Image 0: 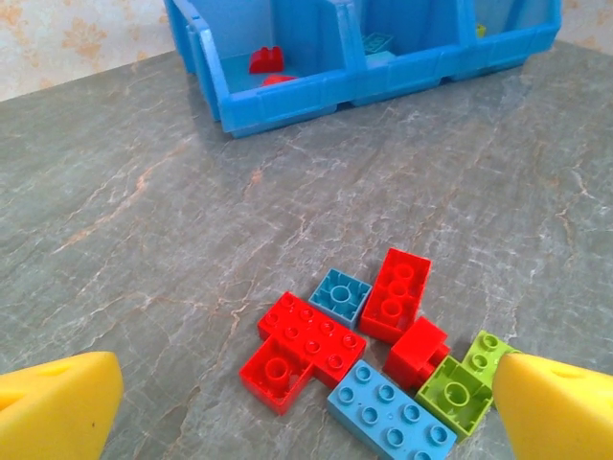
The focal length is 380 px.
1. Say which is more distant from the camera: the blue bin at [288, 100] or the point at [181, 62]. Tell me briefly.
The more distant is the point at [181, 62].
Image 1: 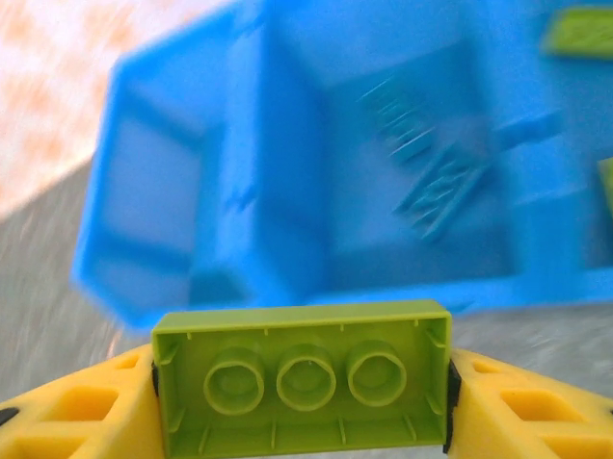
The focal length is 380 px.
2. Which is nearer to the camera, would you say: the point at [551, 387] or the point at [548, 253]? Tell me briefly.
The point at [551, 387] is nearer the lens.
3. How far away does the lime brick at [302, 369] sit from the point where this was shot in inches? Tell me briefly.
I'd say 3.1 inches.
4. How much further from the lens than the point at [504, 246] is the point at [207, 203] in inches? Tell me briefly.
by 5.5 inches
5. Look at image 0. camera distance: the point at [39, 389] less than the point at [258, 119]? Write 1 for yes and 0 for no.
1
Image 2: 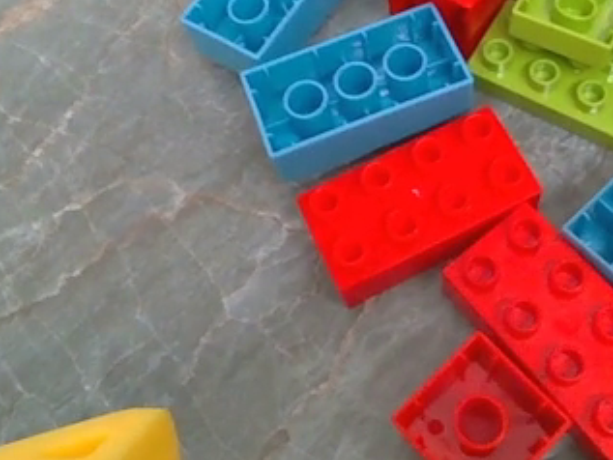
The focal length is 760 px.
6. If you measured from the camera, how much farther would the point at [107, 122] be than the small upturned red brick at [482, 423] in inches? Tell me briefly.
Roughly 2.7 inches farther from the camera.
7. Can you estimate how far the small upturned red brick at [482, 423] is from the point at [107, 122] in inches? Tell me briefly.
Looks like 6.1 inches.
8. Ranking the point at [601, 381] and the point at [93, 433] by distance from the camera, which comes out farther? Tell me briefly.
the point at [601, 381]
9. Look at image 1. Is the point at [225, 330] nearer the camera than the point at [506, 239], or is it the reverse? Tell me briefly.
Going with the point at [225, 330].
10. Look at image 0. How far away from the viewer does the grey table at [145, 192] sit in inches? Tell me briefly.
Looks like 14.1 inches.
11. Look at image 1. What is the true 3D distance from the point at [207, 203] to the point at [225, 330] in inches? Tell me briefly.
They're about 12.9 inches apart.
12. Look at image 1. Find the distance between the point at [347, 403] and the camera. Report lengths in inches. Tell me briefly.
3.3 inches, roughly.
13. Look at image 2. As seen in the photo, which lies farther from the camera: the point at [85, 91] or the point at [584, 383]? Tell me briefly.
The farther one is the point at [85, 91].
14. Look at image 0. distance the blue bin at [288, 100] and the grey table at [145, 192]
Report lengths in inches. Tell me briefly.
Somewhere around 6.7 inches.
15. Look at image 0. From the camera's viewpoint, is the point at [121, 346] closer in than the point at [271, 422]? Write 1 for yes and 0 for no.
0
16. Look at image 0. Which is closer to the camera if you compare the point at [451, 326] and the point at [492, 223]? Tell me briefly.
Pretty sure it's the point at [451, 326].
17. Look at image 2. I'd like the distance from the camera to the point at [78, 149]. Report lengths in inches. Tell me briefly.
Approximately 10.2 inches.
